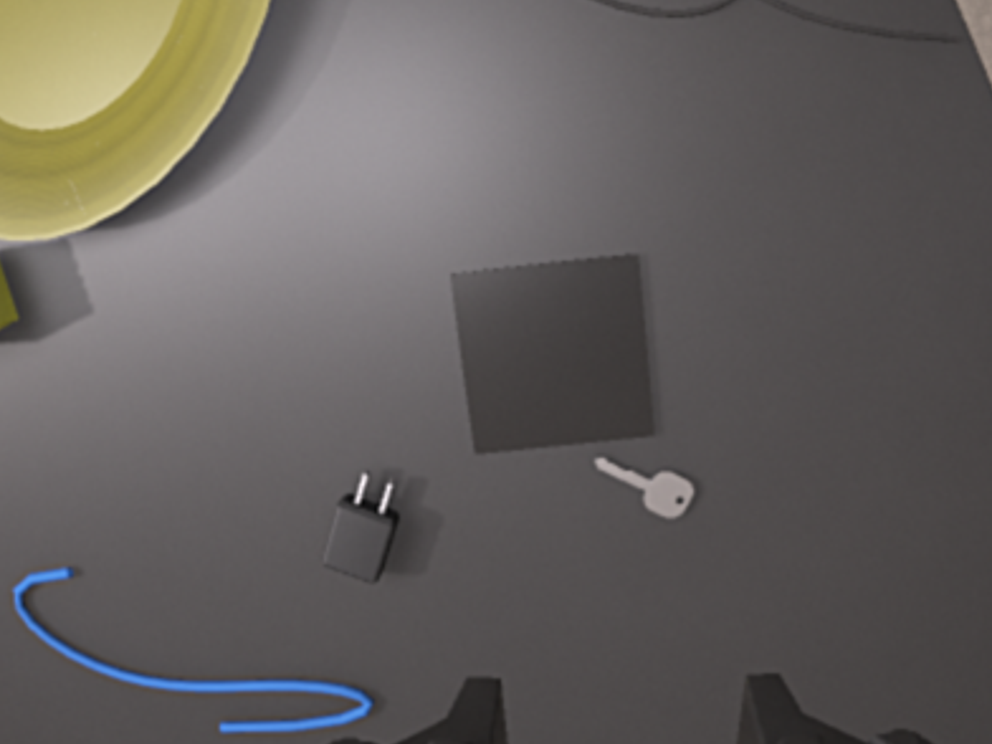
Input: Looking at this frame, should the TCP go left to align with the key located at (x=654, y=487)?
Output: No.
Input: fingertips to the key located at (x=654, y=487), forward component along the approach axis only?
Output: The key located at (x=654, y=487): 0.248 m.
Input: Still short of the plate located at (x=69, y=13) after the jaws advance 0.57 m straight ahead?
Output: No.
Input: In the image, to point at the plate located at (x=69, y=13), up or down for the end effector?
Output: Up, in the image.
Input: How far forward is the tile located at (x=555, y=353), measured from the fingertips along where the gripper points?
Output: About 0.258 m along the axis.
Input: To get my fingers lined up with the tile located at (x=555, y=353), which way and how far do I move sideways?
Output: Looks like 0.023 m left.
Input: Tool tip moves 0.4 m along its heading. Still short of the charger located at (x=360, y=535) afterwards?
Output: No.
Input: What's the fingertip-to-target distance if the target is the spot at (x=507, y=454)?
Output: Close to 0.268 m.
